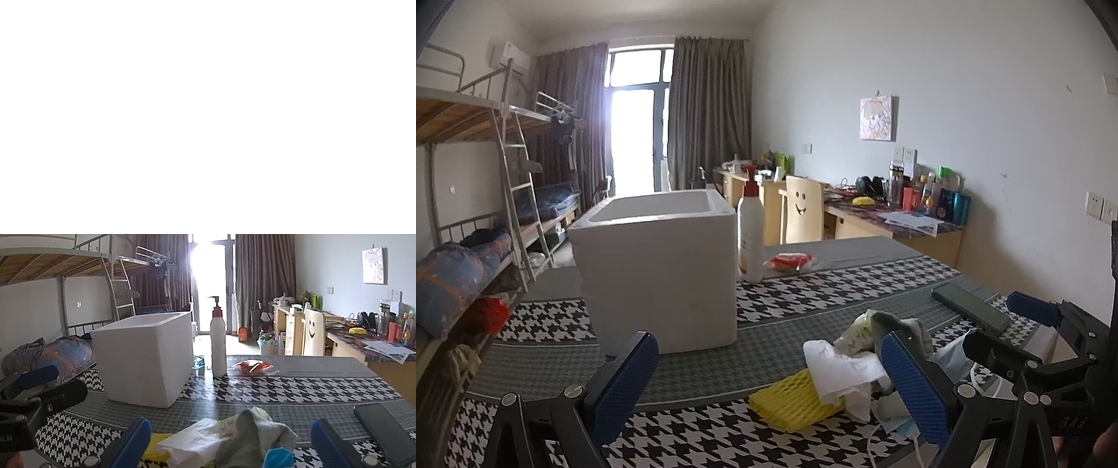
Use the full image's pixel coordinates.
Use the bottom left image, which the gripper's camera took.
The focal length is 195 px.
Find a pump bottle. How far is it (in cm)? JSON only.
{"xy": [218, 344], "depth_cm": 45.2}
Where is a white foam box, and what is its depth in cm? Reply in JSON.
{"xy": [144, 357], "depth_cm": 31.1}
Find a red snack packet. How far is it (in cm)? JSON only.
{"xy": [255, 366], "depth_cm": 47.4}
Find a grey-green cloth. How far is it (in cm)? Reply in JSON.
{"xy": [249, 440], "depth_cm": 22.7}
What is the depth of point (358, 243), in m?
1.189
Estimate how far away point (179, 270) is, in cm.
345.4
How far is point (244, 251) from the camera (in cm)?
329.6
